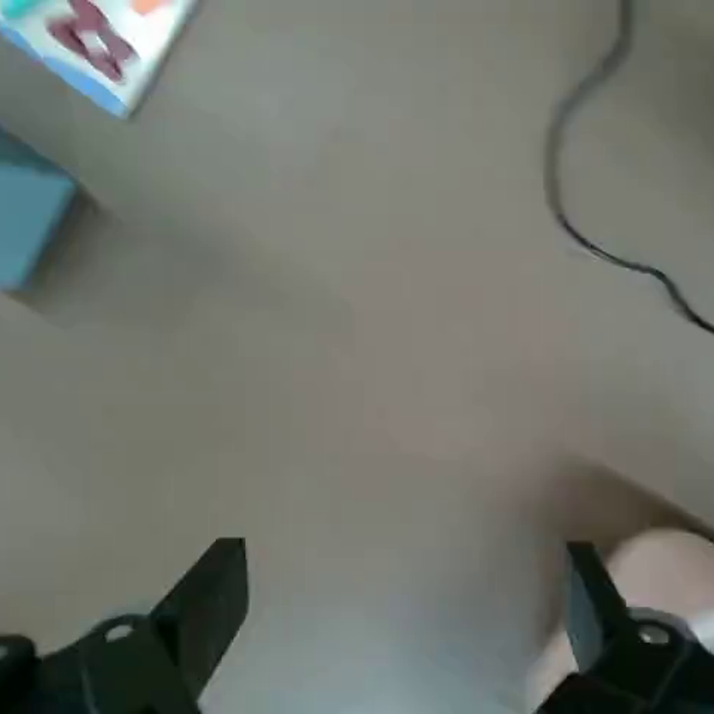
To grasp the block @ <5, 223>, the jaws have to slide left.
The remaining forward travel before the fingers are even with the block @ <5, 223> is 21.0 cm.
